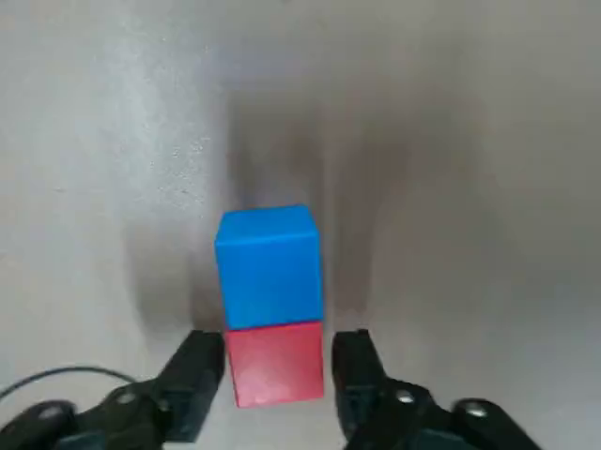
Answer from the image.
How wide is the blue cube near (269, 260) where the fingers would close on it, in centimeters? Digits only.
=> 3.4
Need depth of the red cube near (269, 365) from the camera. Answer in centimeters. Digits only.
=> 13.3
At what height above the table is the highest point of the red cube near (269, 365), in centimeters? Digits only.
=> 3.6
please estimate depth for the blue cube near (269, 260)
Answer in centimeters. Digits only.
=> 12.3
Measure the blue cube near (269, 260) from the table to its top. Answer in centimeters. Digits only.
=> 3.5
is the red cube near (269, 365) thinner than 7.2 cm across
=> yes
